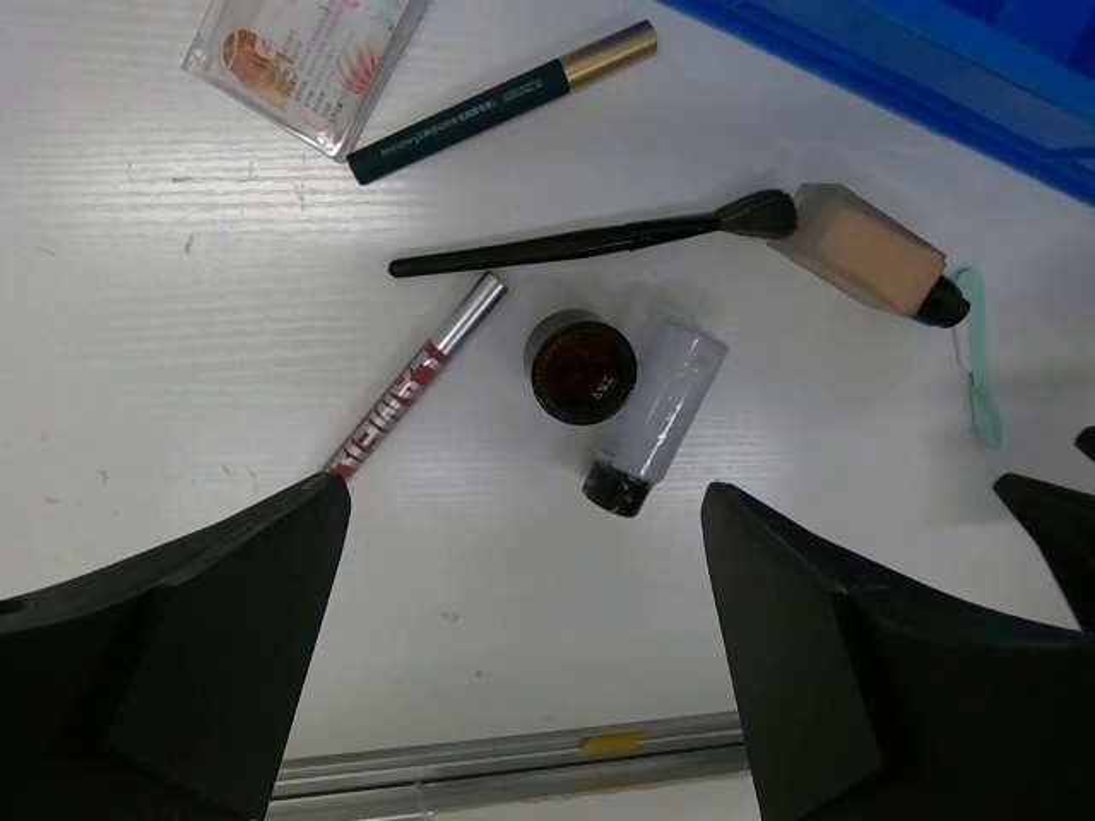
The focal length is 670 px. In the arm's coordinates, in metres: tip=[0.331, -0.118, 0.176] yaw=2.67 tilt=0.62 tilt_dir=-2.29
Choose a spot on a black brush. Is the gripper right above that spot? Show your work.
Black brush: at (582, 240)
Spot straight below the gripper: (473, 352)
Gap right in the picture: about 0.047 m
Gap up in the picture: about 0.050 m
Picture right, in the arm's axes = (cos(yaw), sin(yaw)) = (cos(2.67), sin(2.67)) = (-0.891, 0.454)
Picture up, in the arm's axes = (-sin(yaw), cos(yaw)) = (-0.454, -0.891)
Move = gap right * picture right + gap up * picture up = 0.047 * (-0.891, 0.454) + 0.050 * (-0.454, -0.891) = (-0.065, -0.023) m
Target = tip + move = (0.331, -0.118) + (-0.065, -0.023) = (0.266, -0.141) m
Distance to move = sqrt((-0.065)^2 + (-0.023)^2) = 0.069 m
Lined up (within 0.02 m)? 0.069 >= 0.02, so no
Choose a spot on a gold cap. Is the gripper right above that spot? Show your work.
Gold cap: at (609, 55)
Spot straight below the gripper: (473, 352)
Gap right in the picture: about 0.055 m
Gap up in the picture: about 0.121 m
Picture right, in the arm's axes = (cos(yaw), sin(yaw)) = (cos(2.67), sin(2.67)) = (-0.891, 0.454)
Picture up, in the arm's axes = (-sin(yaw), cos(yaw)) = (-0.454, -0.891)
Move = gap right * picture right + gap up * picture up = 0.055 * (-0.891, 0.454) + 0.121 * (-0.454, -0.891) = (-0.104, -0.083) m
Target = tip + move = (0.331, -0.118) + (-0.104, -0.083) = (0.227, -0.201) m
Distance to move = sqrt((-0.104)^2 + (-0.083)^2) = 0.133 m
Lined up (within 0.02 m)? 0.133 >= 0.02, so no
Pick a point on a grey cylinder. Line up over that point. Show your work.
Grey cylinder: at (656, 419)
Spot straight below the gripper: (473, 352)
Gap right in the picture: about 0.077 m
Gap up in the picture: about -0.026 m
Picture right, in the arm's axes = (cos(yaw), sin(yaw)) = (cos(2.67), sin(2.67)) = (-0.891, 0.454)
Picture up, in the arm's axes = (-sin(yaw), cos(yaw)) = (-0.454, -0.891)
Move = gap right * picture right + gap up * picture up = 0.077 * (-0.891, 0.454) + (-0.026) * (-0.454, -0.891) = (-0.057, 0.058) m
Target = tip + move = (0.331, -0.118) + (-0.057, 0.058) = (0.274, -0.060) m
Distance to move = sqrt((-0.057)^2 + 0.058^2) = 0.081 m
Already lined up (within 0.02 m)? 0.081 >= 0.02, so no
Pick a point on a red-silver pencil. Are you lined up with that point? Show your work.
Red-silver pencil: at (416, 377)
Spot straight below the gripper: (473, 352)
Gap right in the picture: about -0.025 m
Gap up in the picture: about -0.007 m
Picture right, in the arm's axes = (cos(yaw), sin(yaw)) = (cos(2.67), sin(2.67)) = (-0.891, 0.454)
Picture up, in the arm's axes = (-sin(yaw), cos(yaw)) = (-0.454, -0.891)
Move = gap right * picture right + gap up * picture up = -0.025 * (-0.891, 0.454) + (-0.007) * (-0.454, -0.891) = (0.025, -0.005) m
Target = tip + move = (0.331, -0.118) + (0.025, -0.005) = (0.356, -0.123) m
Distance to move = sqrt(0.025^2 + (-0.005)^2) = 0.025 m
Lined up (within 0.02 m)? 0.025 >= 0.02, so no
